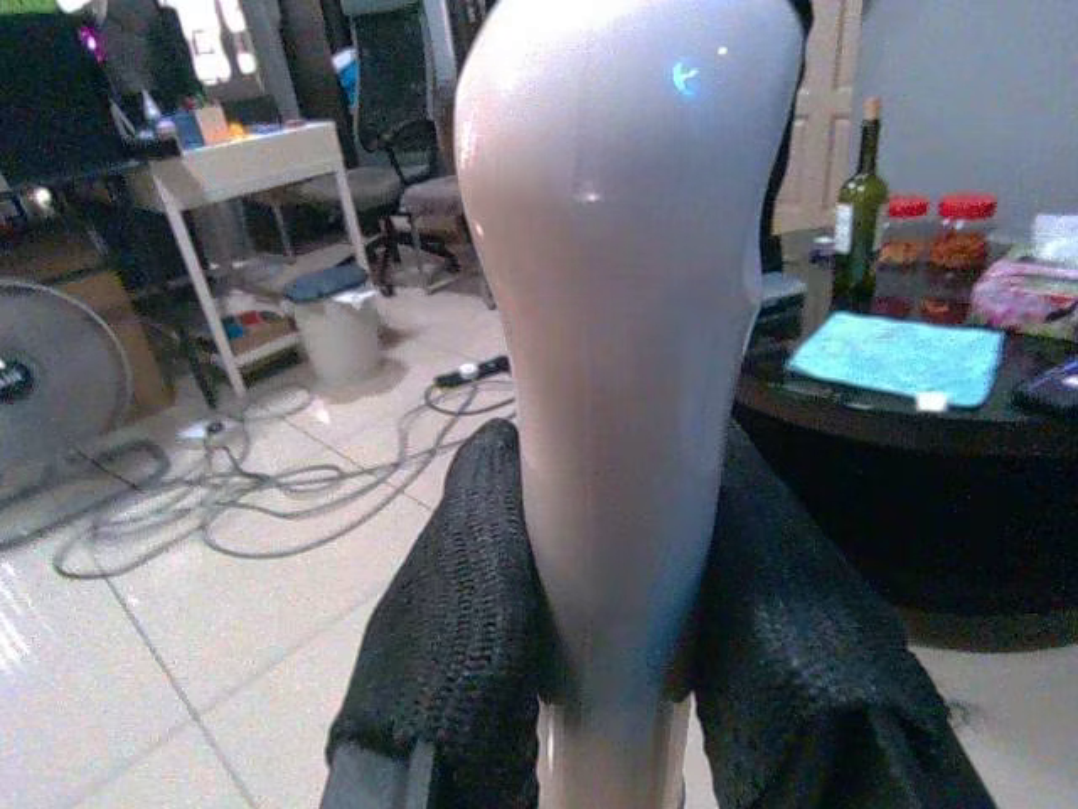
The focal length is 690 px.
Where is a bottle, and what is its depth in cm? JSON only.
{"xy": [863, 198], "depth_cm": 97.3}
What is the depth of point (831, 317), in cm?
100.2
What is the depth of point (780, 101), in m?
0.071
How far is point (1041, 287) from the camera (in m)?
0.890
